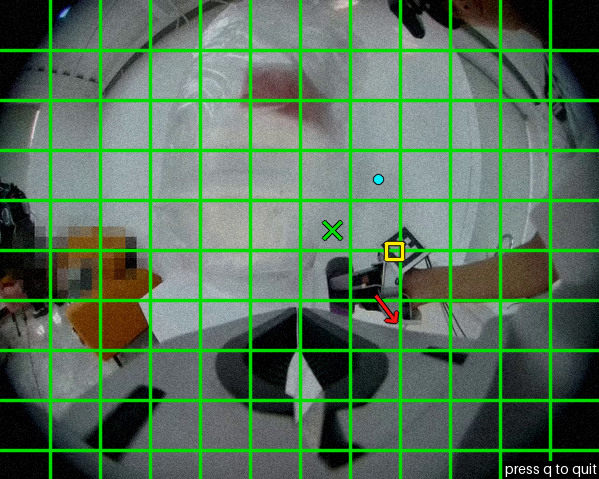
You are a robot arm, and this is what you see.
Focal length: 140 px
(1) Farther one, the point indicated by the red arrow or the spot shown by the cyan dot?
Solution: The spot shown by the cyan dot.
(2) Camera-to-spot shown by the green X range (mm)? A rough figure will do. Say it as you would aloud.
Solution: Five hundred twenty millimetres.
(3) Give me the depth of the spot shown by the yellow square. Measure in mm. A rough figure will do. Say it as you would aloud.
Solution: Two hundred millimetres.
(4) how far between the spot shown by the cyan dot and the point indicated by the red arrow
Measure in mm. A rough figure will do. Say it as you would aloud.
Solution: Four hundred sixty-one millimetres.
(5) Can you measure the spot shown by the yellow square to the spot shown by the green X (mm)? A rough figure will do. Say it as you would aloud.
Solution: Three hundred twenty-five millimetres.
